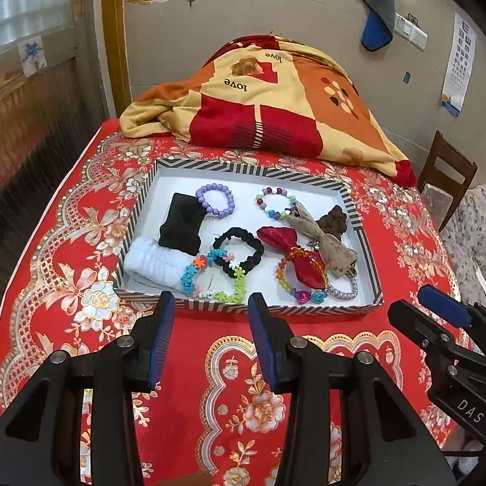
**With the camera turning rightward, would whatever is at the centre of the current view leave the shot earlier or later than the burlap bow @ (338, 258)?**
earlier

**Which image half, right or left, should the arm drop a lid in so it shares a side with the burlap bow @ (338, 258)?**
right

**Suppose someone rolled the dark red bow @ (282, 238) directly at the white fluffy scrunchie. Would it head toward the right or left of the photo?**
left

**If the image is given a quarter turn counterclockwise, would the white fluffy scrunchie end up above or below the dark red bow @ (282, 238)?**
below

